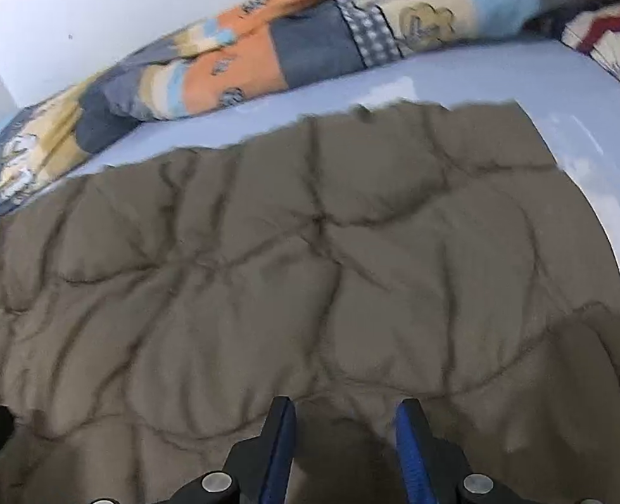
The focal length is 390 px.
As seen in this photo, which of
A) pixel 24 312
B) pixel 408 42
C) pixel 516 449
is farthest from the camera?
pixel 408 42

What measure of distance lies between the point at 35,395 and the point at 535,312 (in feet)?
0.799

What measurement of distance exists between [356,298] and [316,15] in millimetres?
562

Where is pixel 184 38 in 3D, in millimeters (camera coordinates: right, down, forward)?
(-249, -423, 652)

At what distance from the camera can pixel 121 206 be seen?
0.215m

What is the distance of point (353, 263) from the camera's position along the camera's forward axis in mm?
172

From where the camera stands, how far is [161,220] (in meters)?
0.207

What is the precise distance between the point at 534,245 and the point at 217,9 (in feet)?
3.509

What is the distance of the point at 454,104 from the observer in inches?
16.48

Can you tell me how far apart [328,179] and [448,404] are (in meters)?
0.130

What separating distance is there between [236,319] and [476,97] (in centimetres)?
40.3

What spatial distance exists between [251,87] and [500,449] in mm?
576

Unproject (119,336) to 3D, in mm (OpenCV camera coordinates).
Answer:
(-91, 37, 165)

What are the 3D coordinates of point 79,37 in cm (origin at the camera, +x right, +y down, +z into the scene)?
(-71.9, -69.0, 91.7)

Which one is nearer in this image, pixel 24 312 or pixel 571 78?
pixel 24 312

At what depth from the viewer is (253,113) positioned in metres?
0.550

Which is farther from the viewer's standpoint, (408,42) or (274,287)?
(408,42)

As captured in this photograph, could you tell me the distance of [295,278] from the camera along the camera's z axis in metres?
0.170

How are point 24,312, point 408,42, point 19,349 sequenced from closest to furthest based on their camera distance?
point 19,349 → point 24,312 → point 408,42

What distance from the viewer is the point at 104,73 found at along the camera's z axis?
630 mm

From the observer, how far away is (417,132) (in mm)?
213

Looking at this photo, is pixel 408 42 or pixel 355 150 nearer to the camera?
pixel 355 150

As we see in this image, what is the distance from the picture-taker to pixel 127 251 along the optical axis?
0.199 m
